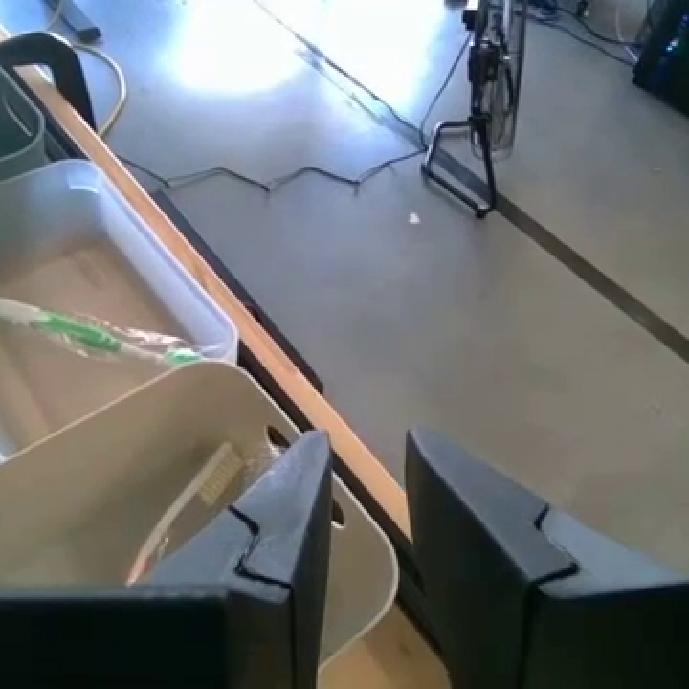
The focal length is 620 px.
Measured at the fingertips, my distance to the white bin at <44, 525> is 23.1 cm.
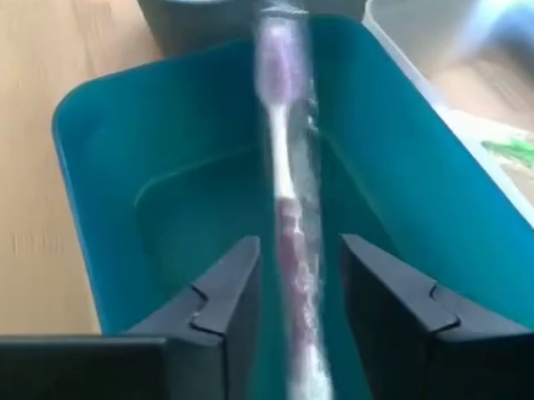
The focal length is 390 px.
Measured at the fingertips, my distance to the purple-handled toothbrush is 7.1 cm.
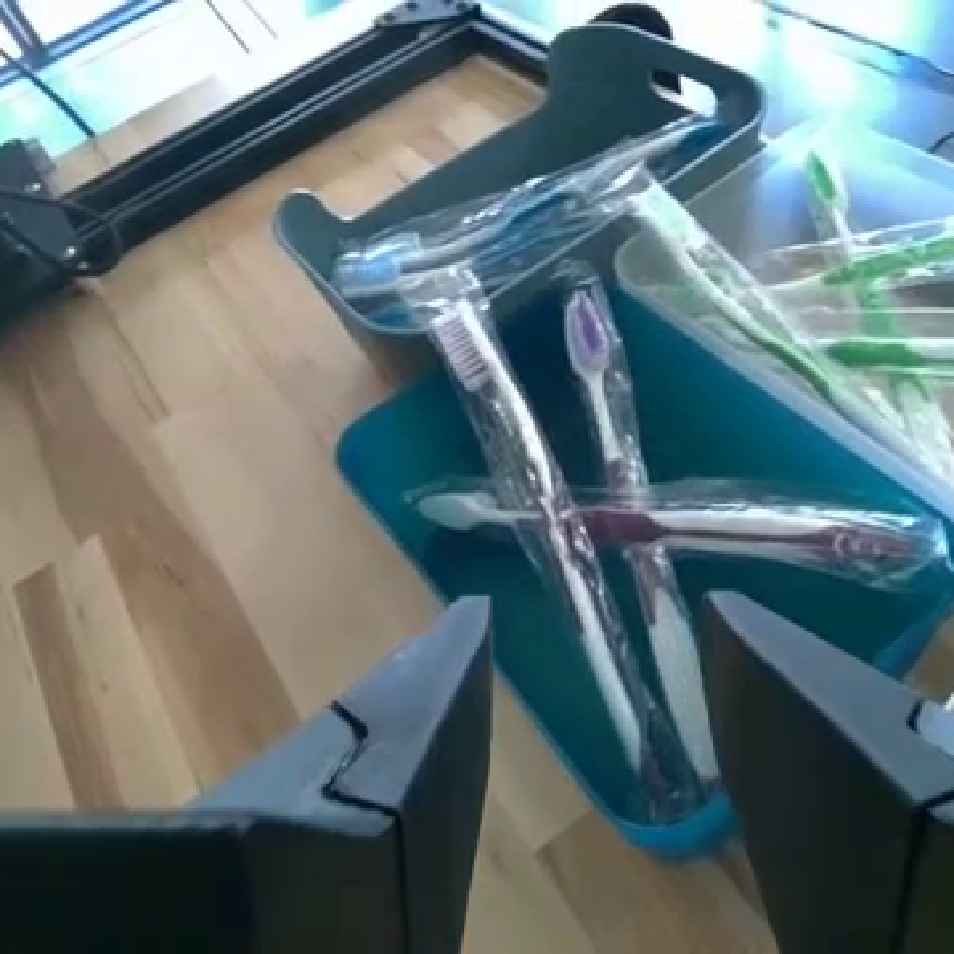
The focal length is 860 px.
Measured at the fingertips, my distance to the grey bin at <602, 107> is 39.8 cm.
